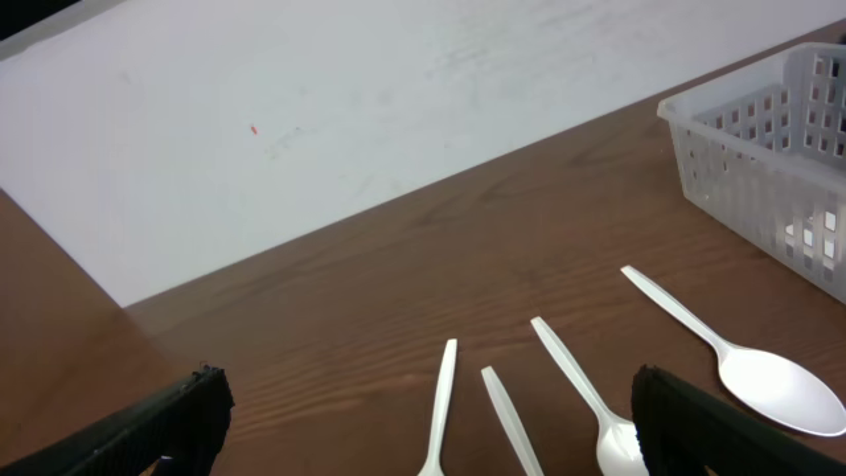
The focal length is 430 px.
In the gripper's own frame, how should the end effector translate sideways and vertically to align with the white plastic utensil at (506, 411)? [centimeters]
You'd move 5 centimeters to the right and 15 centimeters down.
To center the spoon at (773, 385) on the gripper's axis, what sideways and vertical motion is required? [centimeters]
To center the spoon at (773, 385) on the tool axis, the gripper moves 18 centimeters to the right and 9 centimeters down.
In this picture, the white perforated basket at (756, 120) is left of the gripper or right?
It's right for the white perforated basket at (756, 120).
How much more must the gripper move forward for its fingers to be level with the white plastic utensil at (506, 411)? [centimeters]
Approximately 13 centimeters.
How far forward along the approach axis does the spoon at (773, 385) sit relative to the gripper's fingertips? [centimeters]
About 9 centimeters, forward only.
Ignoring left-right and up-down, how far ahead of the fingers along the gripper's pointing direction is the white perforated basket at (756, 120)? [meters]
About 0.29 meters.
